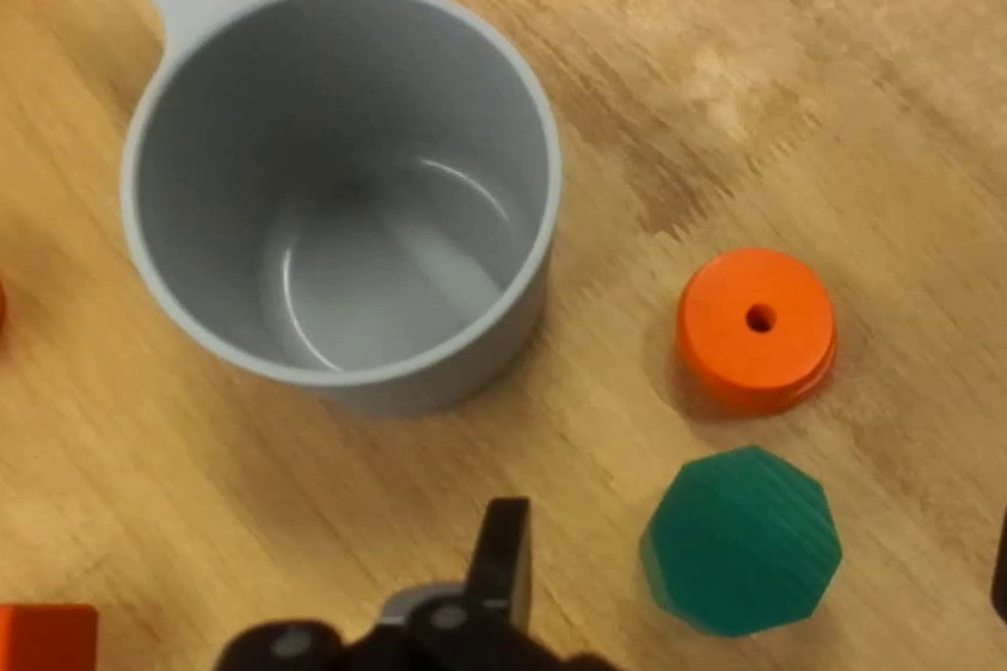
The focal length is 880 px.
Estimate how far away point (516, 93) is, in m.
0.18
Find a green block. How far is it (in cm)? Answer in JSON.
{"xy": [741, 553], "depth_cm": 17.5}
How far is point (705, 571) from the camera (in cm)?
17.6
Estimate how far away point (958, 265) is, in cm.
23.1
